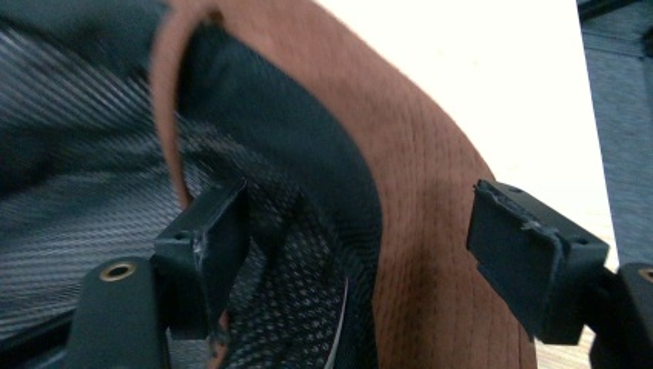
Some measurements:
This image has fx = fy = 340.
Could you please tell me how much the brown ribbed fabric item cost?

I'm sorry, but I can't tell its price from the photo.

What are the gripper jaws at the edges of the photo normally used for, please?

Grasping and holding objects.

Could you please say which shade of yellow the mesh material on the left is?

It's actually black, not yellow.

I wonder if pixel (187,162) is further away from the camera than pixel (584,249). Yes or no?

Yes

